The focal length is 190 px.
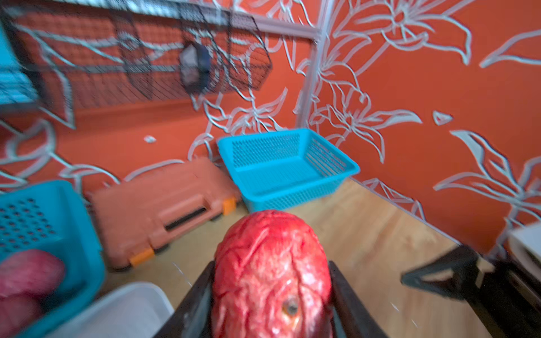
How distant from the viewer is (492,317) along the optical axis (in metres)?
0.199

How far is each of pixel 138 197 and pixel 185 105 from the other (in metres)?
0.227

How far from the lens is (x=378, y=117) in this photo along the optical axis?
631mm

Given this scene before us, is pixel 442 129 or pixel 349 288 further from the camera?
pixel 442 129

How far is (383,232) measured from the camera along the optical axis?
499 millimetres

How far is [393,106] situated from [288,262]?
667 millimetres

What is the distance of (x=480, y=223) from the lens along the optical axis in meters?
0.527

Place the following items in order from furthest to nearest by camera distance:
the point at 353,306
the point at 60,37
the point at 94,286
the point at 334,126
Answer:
the point at 334,126
the point at 60,37
the point at 94,286
the point at 353,306

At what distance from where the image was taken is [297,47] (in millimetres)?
655

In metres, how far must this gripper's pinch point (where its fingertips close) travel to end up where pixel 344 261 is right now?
0.389

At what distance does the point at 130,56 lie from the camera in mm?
357

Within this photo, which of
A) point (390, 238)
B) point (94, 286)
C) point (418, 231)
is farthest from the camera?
point (418, 231)

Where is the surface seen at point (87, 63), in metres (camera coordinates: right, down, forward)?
(-0.318, -0.159, 0.322)

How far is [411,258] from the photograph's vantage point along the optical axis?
0.446 meters

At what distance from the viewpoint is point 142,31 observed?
357 millimetres

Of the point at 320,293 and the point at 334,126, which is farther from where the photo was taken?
the point at 334,126

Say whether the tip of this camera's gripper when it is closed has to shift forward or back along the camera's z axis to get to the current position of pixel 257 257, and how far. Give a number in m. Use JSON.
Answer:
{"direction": "back", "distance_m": 0.021}

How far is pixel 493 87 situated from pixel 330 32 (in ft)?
1.544

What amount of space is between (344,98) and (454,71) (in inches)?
11.67

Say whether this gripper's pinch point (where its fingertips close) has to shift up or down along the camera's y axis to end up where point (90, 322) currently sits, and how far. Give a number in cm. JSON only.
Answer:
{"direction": "down", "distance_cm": 12.2}

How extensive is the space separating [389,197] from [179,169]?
0.695 meters

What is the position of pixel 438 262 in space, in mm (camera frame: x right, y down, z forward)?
(202, 113, 231)

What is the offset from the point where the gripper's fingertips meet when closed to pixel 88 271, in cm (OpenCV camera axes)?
(-23.6, 7.9, 14.6)

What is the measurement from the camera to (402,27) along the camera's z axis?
1.722 feet

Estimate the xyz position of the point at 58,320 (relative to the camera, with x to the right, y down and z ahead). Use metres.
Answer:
(-0.230, 0.157, 0.202)

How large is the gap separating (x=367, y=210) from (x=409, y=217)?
0.416ft

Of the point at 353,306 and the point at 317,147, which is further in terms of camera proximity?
the point at 317,147
